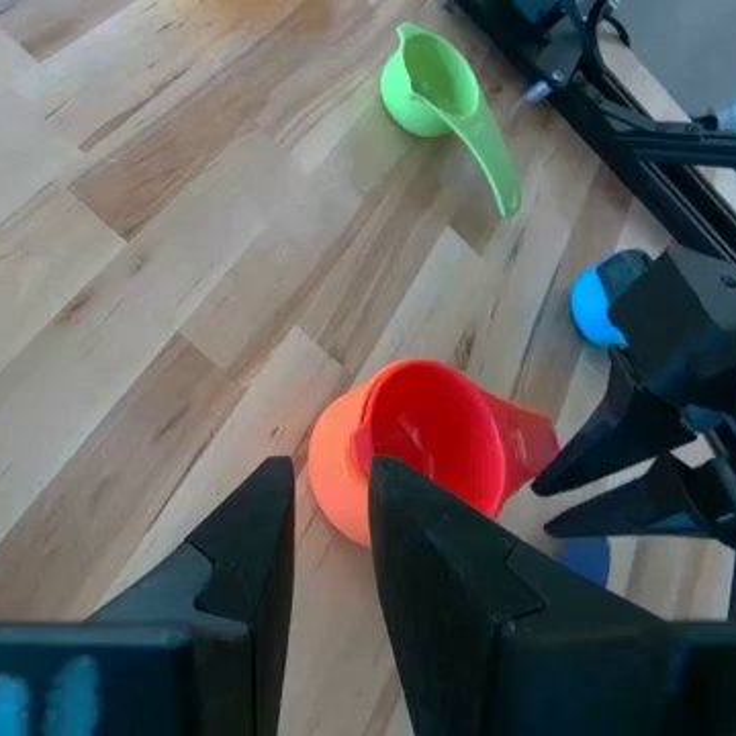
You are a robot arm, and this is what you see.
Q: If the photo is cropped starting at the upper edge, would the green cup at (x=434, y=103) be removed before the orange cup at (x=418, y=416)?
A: yes
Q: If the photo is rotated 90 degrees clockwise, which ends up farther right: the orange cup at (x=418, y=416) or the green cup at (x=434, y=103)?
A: the green cup
